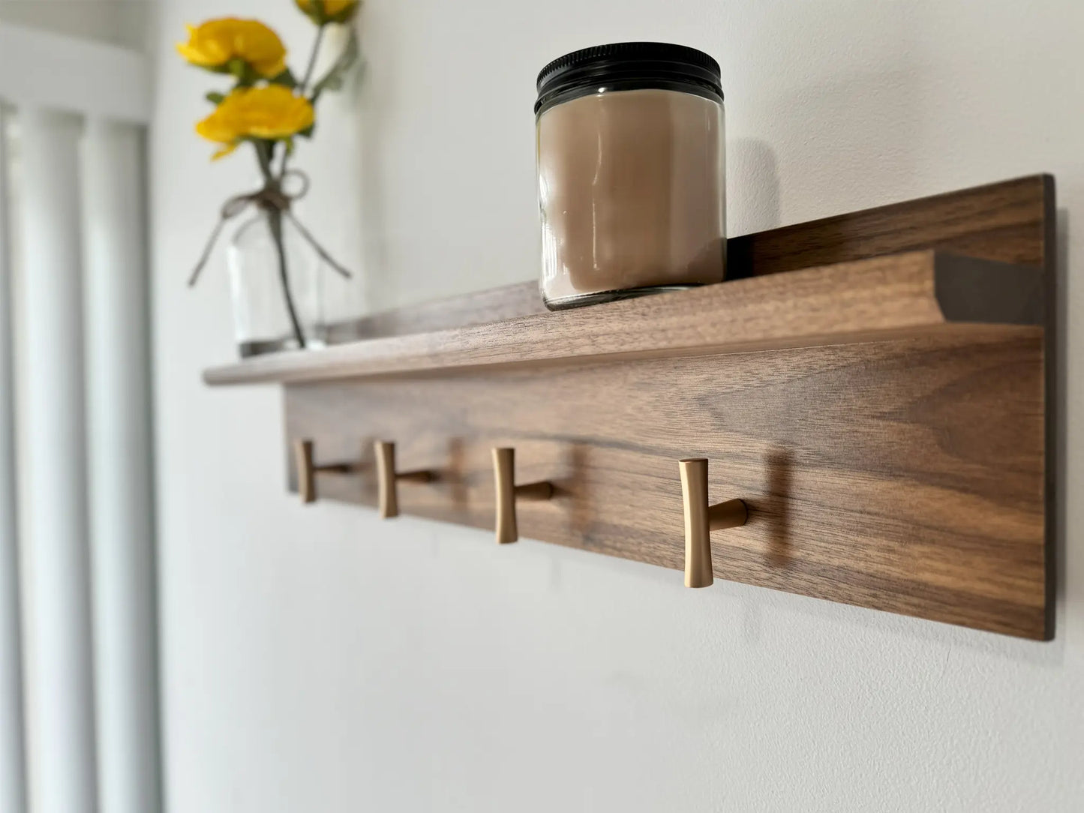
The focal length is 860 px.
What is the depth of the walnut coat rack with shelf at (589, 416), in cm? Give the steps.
Endpoints: (203, 373), (1054, 373)
True size: about 35.7 cm
Size in the image = 1054 - 203 = 851 px
Distance = focal length * true size / size in the image = 860 * 35.7 / 851 = 36.1 cm
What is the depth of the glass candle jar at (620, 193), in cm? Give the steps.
Endpoints: (630, 43), (630, 297)
True size: about 10.8 cm
Size in the image = 297 - 43 = 254 px
Distance = focal length * true size / size in the image = 860 * 10.8 / 254 = 36.6 cm
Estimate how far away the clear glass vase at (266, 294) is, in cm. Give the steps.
Endpoints: (256, 210), (256, 354)
True size: about 12.8 cm
Size in the image = 354 - 210 = 144 px
Distance = focal length * true size / size in the image = 860 * 12.8 / 144 = 76.4 cm
